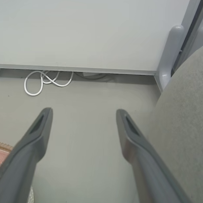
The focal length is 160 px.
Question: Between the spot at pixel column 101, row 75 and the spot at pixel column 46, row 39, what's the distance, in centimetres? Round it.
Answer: about 27 centimetres

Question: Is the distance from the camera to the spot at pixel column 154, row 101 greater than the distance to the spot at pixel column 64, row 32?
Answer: yes

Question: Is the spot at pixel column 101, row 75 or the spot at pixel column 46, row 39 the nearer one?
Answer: the spot at pixel column 46, row 39

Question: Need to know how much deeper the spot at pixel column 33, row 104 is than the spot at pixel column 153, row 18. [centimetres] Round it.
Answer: about 8 centimetres

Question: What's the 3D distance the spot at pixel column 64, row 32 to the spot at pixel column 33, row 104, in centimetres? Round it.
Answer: about 27 centimetres

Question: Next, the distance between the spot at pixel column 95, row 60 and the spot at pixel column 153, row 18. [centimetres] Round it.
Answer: about 22 centimetres

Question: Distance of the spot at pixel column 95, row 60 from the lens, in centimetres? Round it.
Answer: about 59 centimetres

